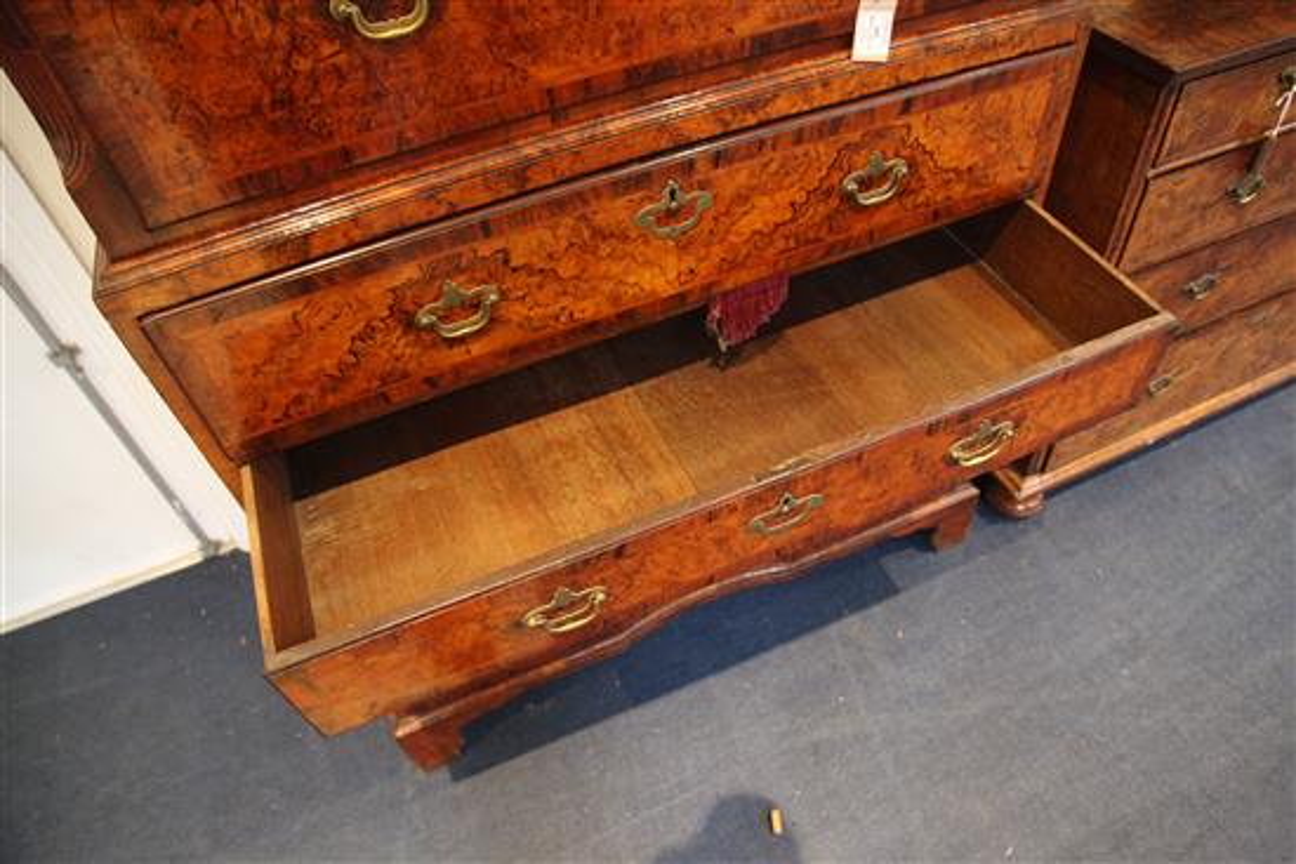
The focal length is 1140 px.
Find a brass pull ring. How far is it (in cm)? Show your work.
Pixel: (458, 302)
Edges: (415, 326), (498, 295)
Span in the image = sqrt((498 - 415)**2 + (326 - 295)**2) = 89 px
Real span ~ 8.2 cm
Depth = focal length * real span / span in the image = 1140 * 8.2 / 89 = 105.0 cm
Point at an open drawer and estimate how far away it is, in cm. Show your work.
Pixel: (677, 464)
Edges: (267, 620), (1136, 295)
Span in the image = sqrt((1136 - 267)**2 + (620 - 295)**2) = 928 px
Real span ~ 103.7 cm
Depth = focal length * real span / span in the image = 1140 * 103.7 / 928 = 127.4 cm
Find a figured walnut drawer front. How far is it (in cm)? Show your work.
Pixel: (604, 257)
Edges: (187, 384), (1056, 109)
Span in the image = sqrt((1056 - 187)**2 + (384 - 109)**2) = 911 px
Real span ~ 88.3 cm
Depth = focal length * real span / span in the image = 1140 * 88.3 / 911 = 110.5 cm
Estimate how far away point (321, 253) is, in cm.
99.2
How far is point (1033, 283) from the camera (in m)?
1.387
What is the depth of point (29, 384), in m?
1.428
